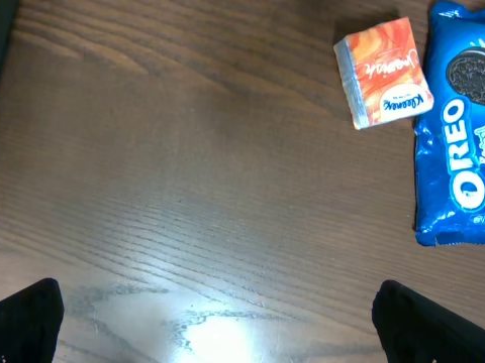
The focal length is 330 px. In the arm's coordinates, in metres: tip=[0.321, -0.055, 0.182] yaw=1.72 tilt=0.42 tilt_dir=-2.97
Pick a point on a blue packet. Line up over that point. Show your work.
Blue packet: pixel (472, 35)
Where the gripper would land: (216, 212)
Offset right in the picture ≈ 0.191 m
Offset up in the picture ≈ 0.141 m
Picture right, in the arm's axes = (cos(yaw), sin(yaw)) = (cos(1.72), sin(1.72)) = (-0.149, 0.989)
Picture up, in the arm's axes = (-sin(yaw), cos(yaw)) = (-0.989, -0.149)
Move = offset right × picture right + offset up × picture up = 0.191 × (-0.149, 0.989) + 0.141 × (-0.989, -0.149) = (-0.168, 0.168) m
New position = tip + move = (0.321, -0.055) + (-0.168, 0.168) = (0.153, 0.113) m
Distance to move = √((-0.168)² + 0.168²) = 0.238 m
Lined up before the move (within 0.02 m)? 0.238 ≥ 0.02, so no
